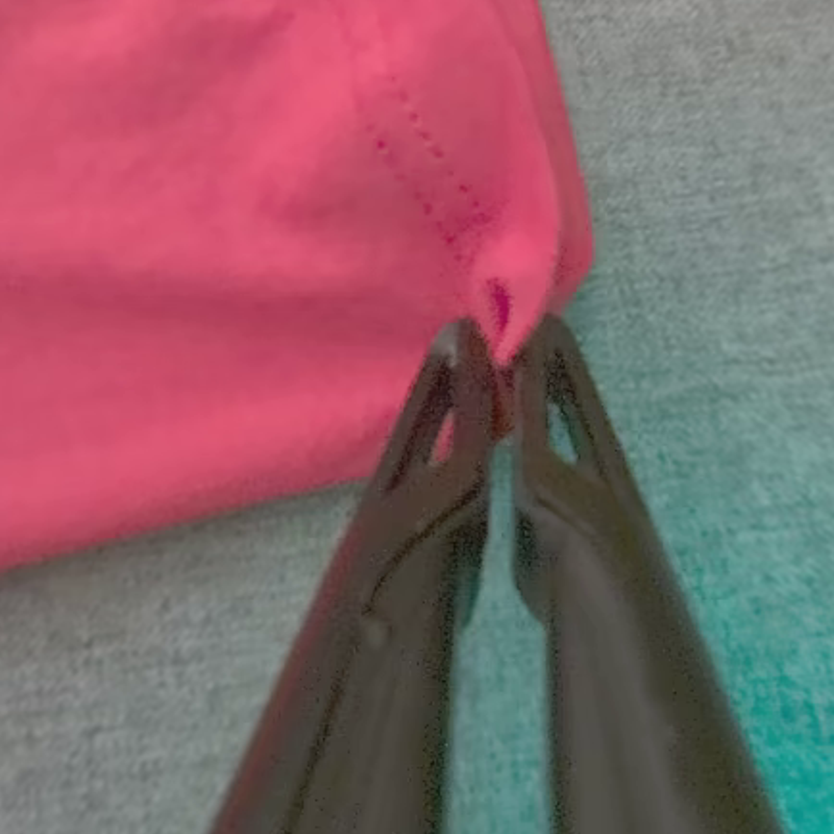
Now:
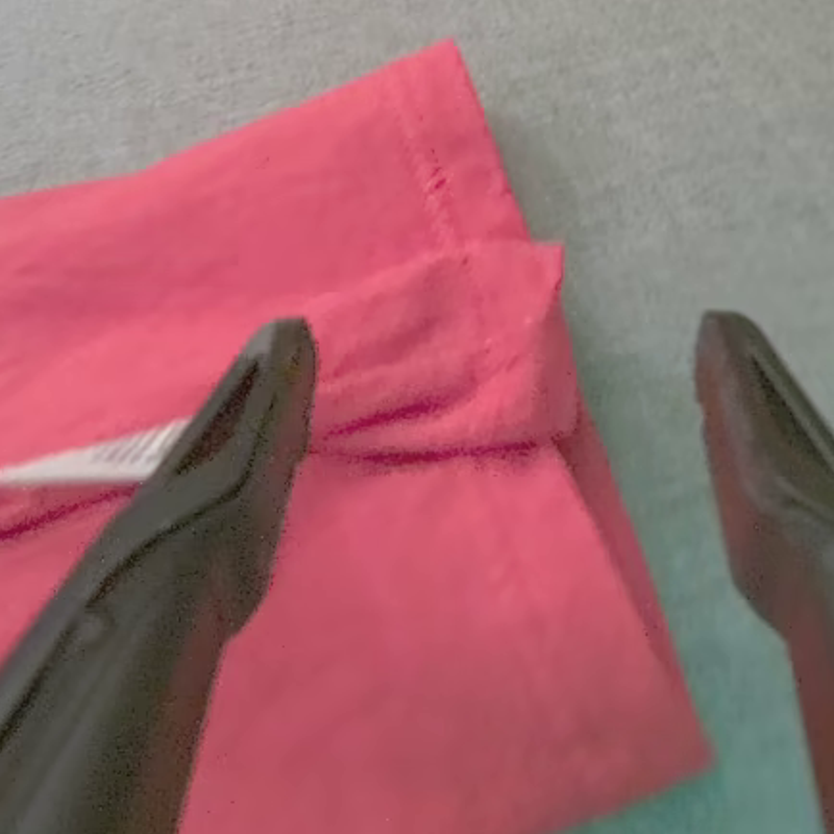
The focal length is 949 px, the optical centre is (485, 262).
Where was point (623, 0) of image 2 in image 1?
out of view
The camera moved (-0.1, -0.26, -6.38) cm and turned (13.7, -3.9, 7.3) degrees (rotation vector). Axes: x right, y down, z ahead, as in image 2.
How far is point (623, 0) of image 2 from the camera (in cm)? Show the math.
Match in image 1: out of view, so can't triangulate
Depth ≈ 25.1 cm
